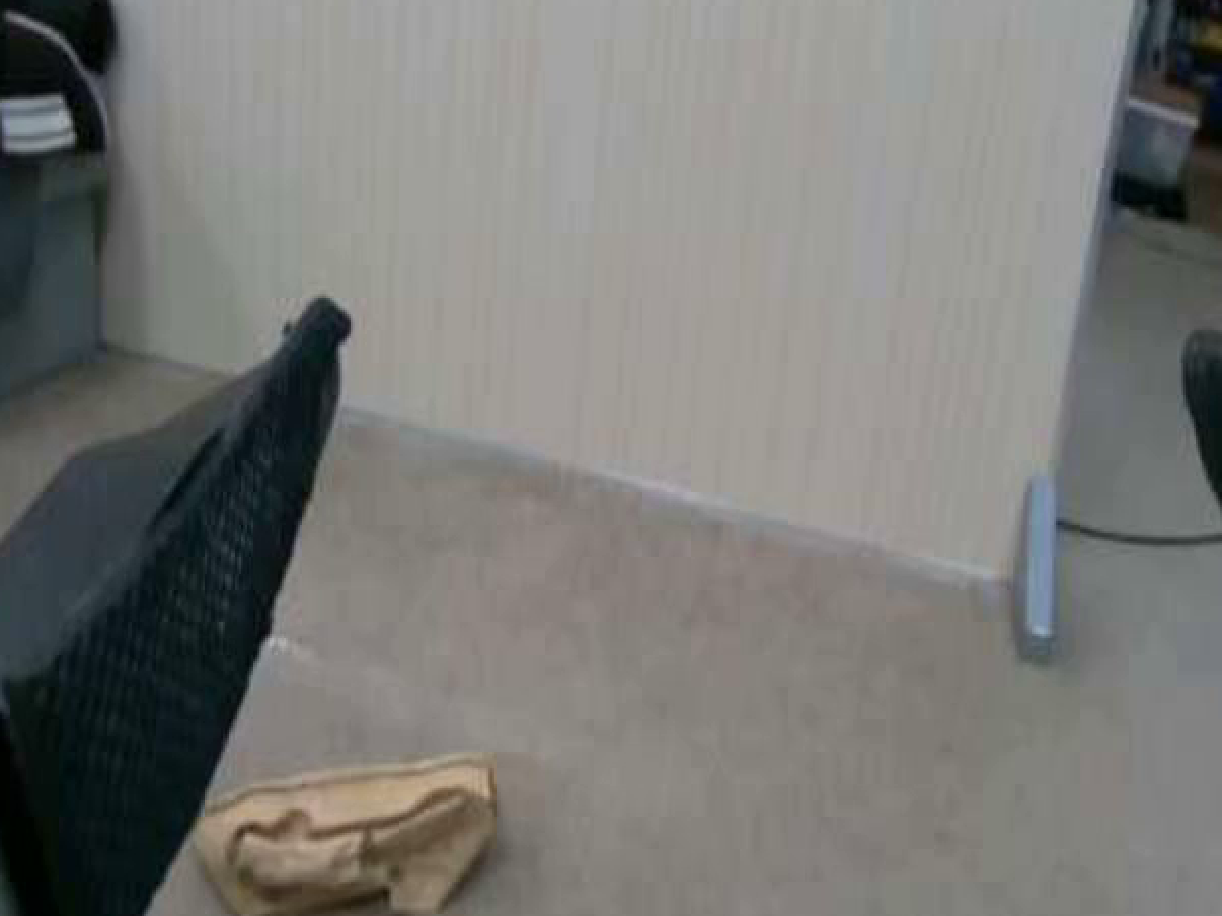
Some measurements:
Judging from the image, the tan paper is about 0.189 meters long.
